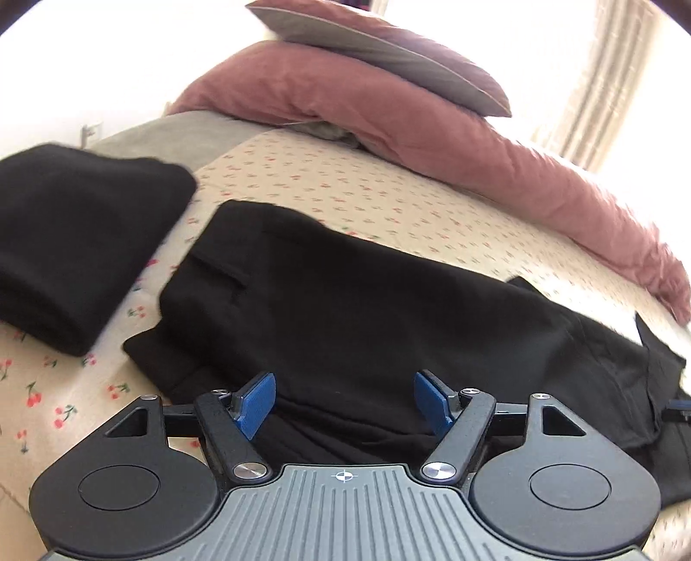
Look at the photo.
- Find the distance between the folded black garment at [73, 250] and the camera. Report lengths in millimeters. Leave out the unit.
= 163
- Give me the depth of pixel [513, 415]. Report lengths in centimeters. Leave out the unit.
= 8.7
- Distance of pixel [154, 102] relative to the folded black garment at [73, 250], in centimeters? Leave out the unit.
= 131.6
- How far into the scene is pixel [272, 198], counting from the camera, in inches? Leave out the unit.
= 14.7
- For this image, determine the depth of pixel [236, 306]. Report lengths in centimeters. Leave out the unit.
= 19.8
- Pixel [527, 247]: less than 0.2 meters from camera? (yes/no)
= No.
